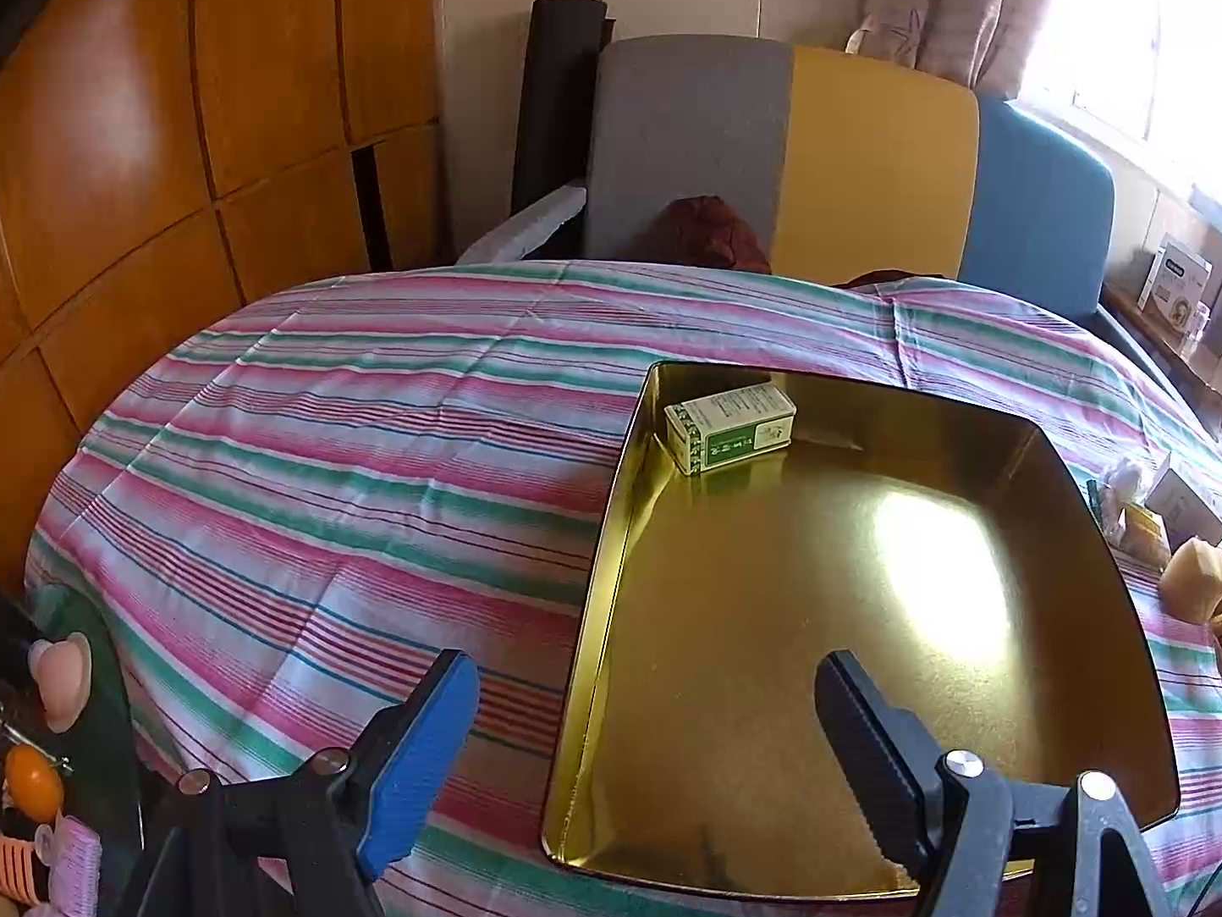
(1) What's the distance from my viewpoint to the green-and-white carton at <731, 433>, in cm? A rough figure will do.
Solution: 29 cm from the camera.
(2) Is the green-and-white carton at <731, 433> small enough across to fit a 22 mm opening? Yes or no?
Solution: No
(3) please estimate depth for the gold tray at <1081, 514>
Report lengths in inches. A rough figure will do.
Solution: About 9 in.
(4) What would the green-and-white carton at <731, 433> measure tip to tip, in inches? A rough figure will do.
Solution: Somewhere around 3 in.
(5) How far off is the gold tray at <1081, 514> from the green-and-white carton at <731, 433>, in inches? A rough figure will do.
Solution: Close to 9 in.
